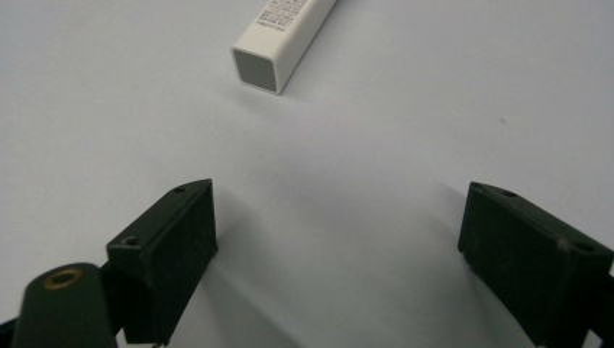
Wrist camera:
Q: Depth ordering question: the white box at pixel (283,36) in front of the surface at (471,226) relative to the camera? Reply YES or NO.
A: NO.
